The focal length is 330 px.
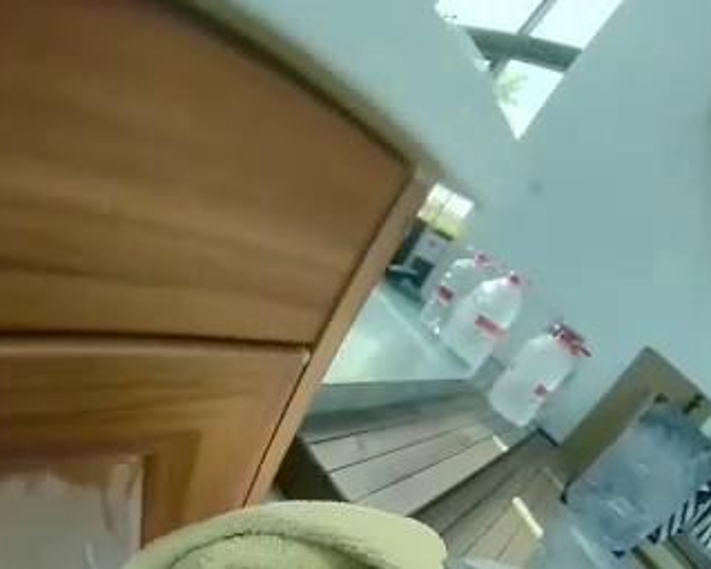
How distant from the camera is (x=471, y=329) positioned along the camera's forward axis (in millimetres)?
1707

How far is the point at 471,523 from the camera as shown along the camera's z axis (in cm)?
82.3

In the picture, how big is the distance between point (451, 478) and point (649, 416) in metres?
1.251

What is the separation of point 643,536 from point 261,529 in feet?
6.960

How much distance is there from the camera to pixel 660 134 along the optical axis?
1882 mm

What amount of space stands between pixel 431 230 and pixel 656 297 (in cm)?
169.1

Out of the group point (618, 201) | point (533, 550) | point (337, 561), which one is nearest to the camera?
point (337, 561)

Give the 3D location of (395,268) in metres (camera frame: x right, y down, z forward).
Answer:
(0.299, -0.122, 2.604)

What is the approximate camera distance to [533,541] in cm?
85.8

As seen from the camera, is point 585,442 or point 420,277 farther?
point 420,277

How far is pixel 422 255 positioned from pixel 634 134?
185.4cm

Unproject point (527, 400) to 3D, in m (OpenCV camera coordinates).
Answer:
(0.865, 0.553, 1.488)

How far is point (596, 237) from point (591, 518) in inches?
73.22

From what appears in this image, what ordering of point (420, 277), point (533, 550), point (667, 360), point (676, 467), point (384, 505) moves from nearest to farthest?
point (384, 505) → point (533, 550) → point (676, 467) → point (667, 360) → point (420, 277)

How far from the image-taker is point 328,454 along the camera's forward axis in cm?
72.9

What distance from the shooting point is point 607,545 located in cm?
111.1

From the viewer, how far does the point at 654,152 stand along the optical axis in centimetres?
190.0

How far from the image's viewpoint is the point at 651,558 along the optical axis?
102.8 centimetres

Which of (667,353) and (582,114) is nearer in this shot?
(667,353)

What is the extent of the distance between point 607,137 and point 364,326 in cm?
235.2

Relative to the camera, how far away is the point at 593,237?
2085 millimetres

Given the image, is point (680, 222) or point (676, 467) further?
point (680, 222)

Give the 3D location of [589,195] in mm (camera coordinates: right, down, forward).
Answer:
(1627, -744, 2167)
